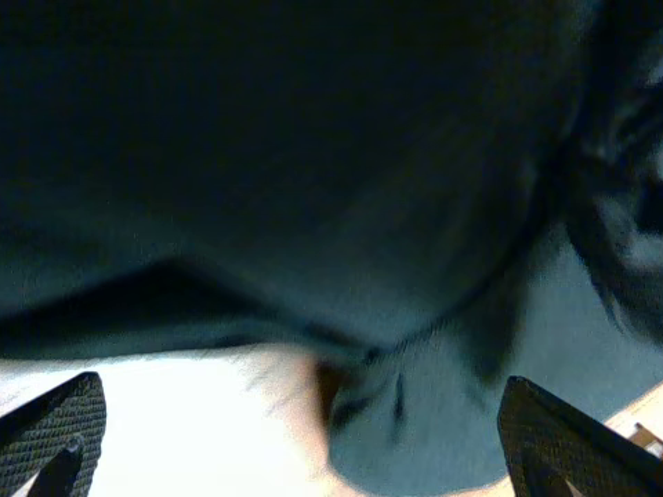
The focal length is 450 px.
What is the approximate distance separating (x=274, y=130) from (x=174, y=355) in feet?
0.21

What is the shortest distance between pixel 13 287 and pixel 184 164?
44 mm

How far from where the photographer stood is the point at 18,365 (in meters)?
0.10

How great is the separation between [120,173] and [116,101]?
15 mm

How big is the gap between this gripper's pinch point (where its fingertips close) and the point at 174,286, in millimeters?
44

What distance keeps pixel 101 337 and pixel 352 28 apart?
0.09 metres

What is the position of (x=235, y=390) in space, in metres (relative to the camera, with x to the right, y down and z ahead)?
(-0.029, 0.043, 0.135)

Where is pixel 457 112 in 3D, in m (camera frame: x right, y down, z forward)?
(0.036, -0.039, 0.129)

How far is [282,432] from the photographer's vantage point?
0.517 ft

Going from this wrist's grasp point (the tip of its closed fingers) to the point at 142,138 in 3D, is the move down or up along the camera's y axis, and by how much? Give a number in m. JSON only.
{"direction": "up", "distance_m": 0.057}

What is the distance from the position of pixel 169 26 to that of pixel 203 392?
0.10m

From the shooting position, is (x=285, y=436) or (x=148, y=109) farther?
(x=285, y=436)

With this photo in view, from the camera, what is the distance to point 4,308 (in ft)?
0.30

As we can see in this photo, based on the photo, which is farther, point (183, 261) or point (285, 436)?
point (285, 436)

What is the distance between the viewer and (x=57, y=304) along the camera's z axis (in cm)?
9.6

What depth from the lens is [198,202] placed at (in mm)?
103

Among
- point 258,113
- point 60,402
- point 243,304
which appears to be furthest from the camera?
point 243,304

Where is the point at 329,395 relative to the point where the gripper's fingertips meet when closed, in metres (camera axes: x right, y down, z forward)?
(0.006, 0.019, 0.067)

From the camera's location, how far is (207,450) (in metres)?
0.14

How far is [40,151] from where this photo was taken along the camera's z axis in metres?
0.08

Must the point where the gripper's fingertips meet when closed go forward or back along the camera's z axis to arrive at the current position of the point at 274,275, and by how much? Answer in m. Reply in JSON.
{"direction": "forward", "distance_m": 0.029}

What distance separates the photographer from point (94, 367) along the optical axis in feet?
0.35

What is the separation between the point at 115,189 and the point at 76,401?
43 millimetres

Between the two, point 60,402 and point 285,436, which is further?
point 285,436

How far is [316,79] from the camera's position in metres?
0.10

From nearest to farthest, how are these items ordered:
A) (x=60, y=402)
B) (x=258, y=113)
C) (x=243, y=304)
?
1. (x=60, y=402)
2. (x=258, y=113)
3. (x=243, y=304)

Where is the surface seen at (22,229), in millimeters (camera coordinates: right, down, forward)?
(-62, -4, 85)
